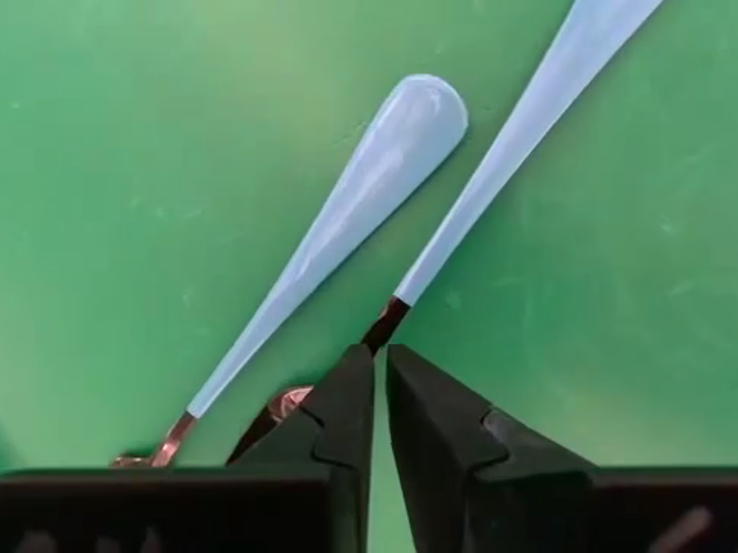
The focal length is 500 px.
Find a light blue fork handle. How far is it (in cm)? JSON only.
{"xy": [415, 129], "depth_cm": 10.0}
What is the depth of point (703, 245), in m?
0.095
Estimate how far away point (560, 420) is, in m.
0.106
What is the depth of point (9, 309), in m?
0.135
